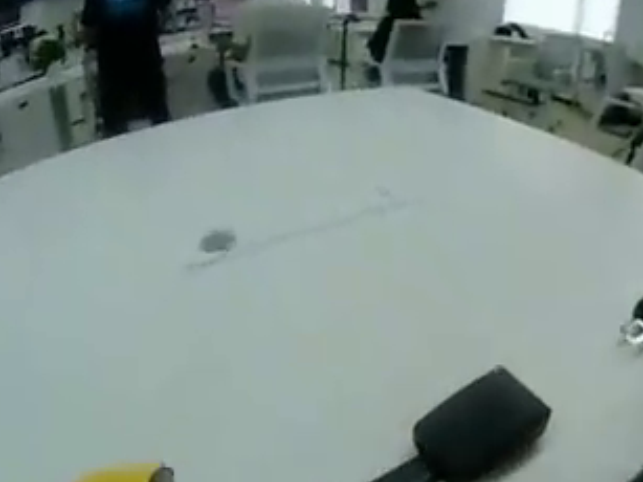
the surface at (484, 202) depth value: 513 mm
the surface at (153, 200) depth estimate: 555 mm
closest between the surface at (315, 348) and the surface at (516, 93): the surface at (315, 348)
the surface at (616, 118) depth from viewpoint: 1990 mm
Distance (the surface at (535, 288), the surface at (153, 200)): 467 mm
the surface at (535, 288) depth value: 365 mm
